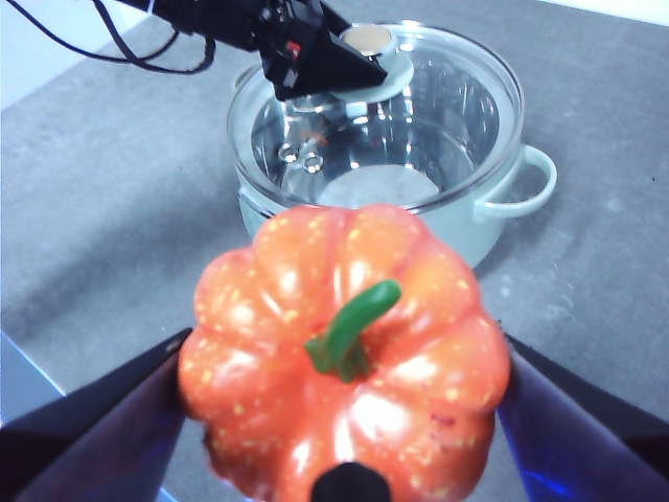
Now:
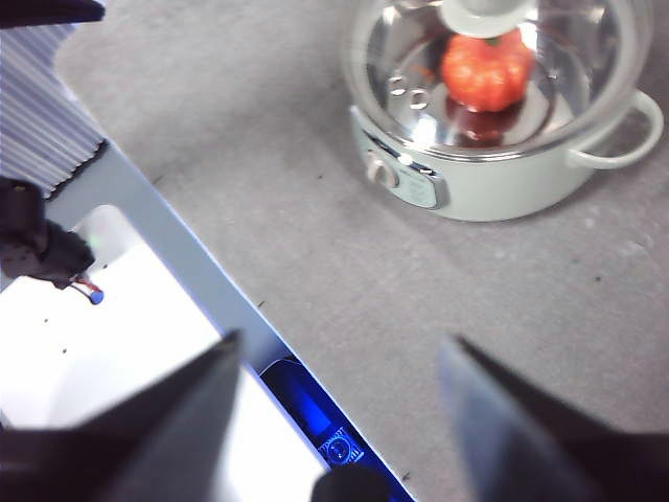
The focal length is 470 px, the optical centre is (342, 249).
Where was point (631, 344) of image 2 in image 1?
hidden
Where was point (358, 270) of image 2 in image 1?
hidden
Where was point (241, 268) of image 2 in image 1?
hidden
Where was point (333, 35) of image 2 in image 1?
[217, 149]
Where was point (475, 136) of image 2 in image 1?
hidden
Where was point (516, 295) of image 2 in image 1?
hidden
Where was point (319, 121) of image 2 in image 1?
[206, 228]
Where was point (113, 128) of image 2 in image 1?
out of view
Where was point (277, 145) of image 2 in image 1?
[157, 257]
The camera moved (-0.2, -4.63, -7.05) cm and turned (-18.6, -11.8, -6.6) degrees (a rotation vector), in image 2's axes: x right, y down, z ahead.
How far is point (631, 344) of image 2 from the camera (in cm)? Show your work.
In image 1: hidden, so can't triangulate
Depth by eye: about 40.7 cm
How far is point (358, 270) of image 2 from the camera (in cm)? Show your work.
In image 1: hidden, so can't triangulate
Depth by eye: about 49.1 cm
